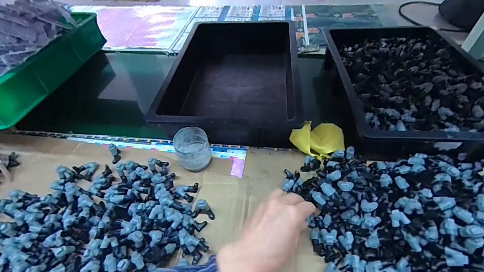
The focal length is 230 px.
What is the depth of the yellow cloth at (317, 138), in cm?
46.8
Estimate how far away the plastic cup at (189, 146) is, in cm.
46.1
